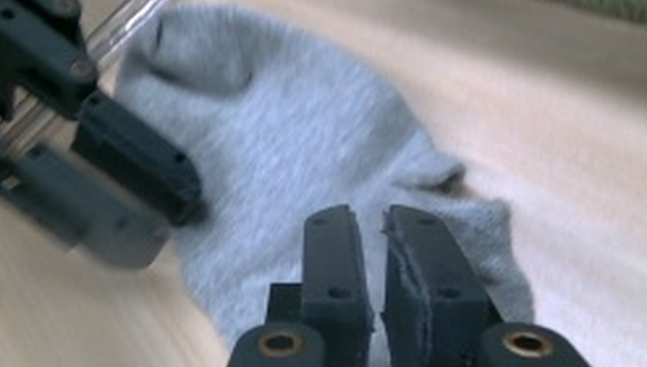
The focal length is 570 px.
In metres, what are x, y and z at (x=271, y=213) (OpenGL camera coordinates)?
(-0.015, -0.009, -0.159)

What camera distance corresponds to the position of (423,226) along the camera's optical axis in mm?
94

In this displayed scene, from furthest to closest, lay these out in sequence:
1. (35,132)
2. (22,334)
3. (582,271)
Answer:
(35,132), (22,334), (582,271)

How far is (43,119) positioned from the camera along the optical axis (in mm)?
227

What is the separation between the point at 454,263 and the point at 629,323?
0.186 ft

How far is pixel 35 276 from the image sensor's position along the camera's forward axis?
0.186 meters

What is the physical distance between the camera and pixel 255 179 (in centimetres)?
16.6

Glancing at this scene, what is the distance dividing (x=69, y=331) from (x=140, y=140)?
0.063 meters

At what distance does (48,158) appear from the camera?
13.9cm

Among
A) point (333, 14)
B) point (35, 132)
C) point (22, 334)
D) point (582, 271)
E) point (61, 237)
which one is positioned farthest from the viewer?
point (35, 132)

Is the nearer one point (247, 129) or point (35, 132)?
point (247, 129)

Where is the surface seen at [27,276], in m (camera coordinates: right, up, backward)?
(-0.099, -0.031, -0.187)

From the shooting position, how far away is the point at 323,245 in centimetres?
9.0

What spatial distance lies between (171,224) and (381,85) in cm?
7.3

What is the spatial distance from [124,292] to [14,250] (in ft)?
0.189

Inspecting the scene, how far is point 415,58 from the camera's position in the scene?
176 mm

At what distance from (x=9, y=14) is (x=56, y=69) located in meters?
0.020

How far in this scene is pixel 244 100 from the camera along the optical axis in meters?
0.180

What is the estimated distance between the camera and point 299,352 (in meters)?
0.064

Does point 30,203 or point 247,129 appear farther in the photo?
point 247,129

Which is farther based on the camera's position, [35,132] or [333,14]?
[35,132]

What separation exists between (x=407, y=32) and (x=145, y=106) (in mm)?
87

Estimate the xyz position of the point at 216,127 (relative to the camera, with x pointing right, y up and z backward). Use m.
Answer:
(-0.034, 0.017, -0.179)
